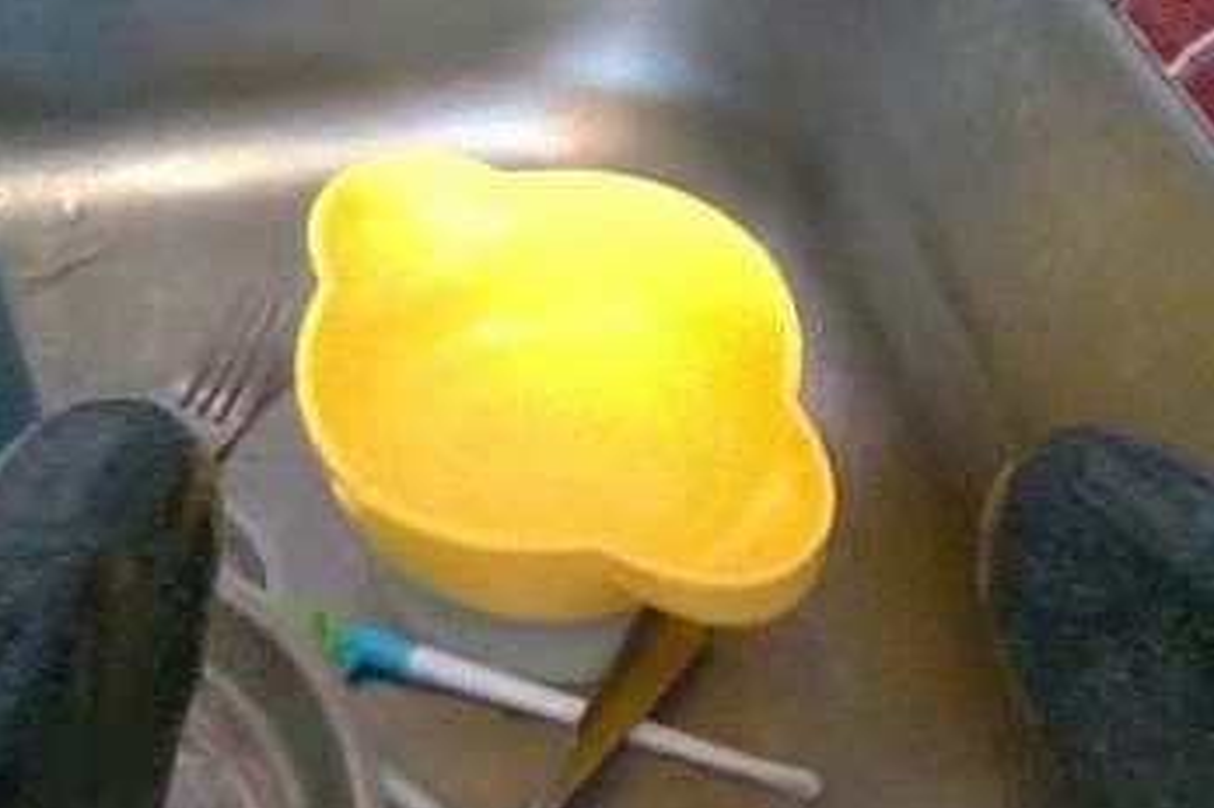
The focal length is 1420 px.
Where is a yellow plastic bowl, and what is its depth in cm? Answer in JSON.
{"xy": [547, 362], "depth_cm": 30.3}
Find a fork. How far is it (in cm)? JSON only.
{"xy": [236, 372], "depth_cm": 36.3}
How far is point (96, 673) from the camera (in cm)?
7.6
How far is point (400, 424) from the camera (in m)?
0.293
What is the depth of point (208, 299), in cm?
37.5
